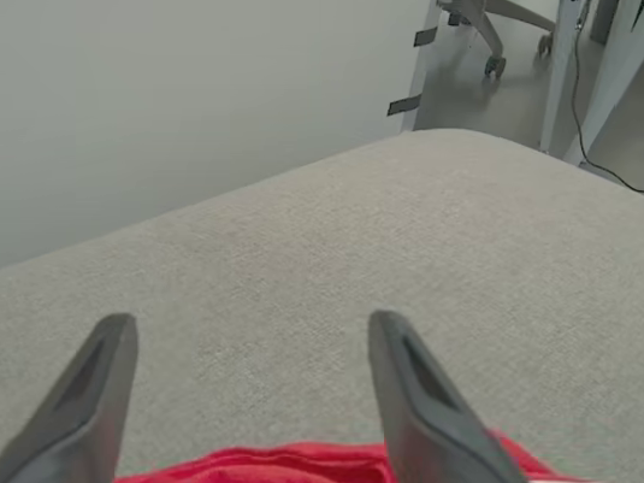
Q1. For point column 148, row 479 and point column 58, row 459, how much farther from the camera is the first? Report lengths in cm.
A1. 14.6 cm farther.

Q2. what depth is point column 538, row 314 at
Report lengths in cm.
A2. Depth: 38.2 cm.

Q3. Which object lies further away from the lens, point column 185, row 283 or point column 228, row 21?
A3. Point column 228, row 21 is farther.

Q4. Ranking point column 13, row 65 and point column 311, row 149 by distance from the camera, which comes out farther?
A4. Point column 311, row 149 is the more distant one.

